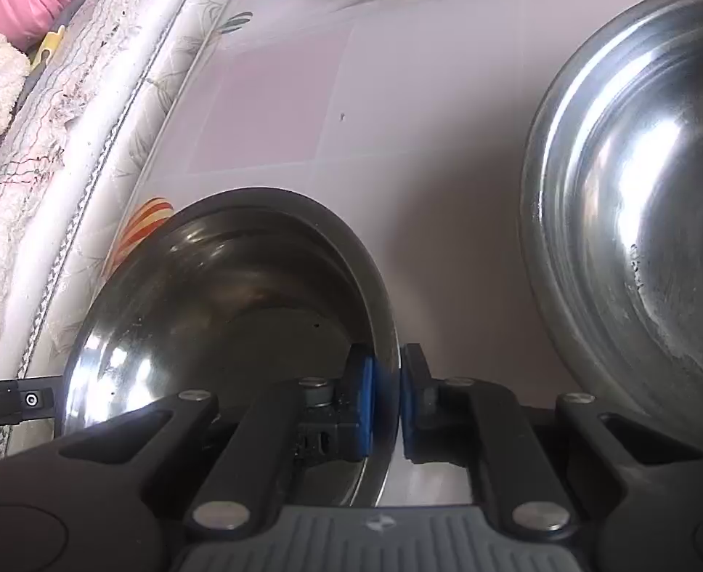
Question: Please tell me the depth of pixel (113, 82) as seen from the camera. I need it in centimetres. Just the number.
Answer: 43.0

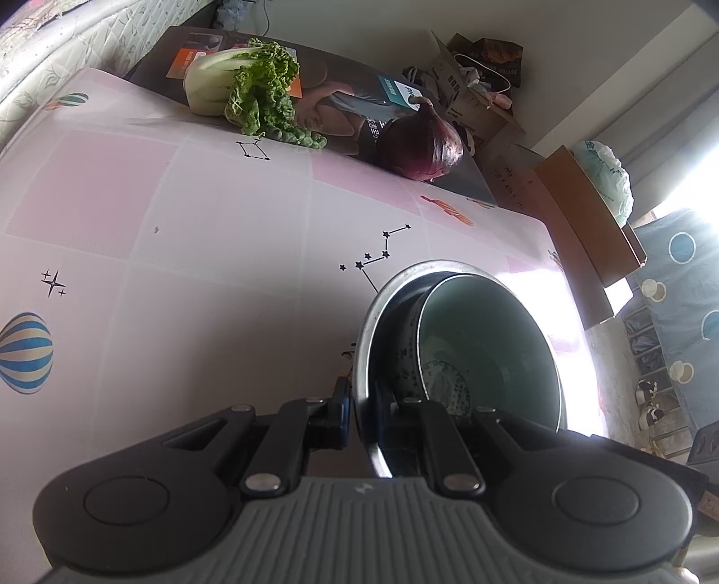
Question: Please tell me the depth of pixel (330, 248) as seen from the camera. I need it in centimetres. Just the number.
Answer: 21.9

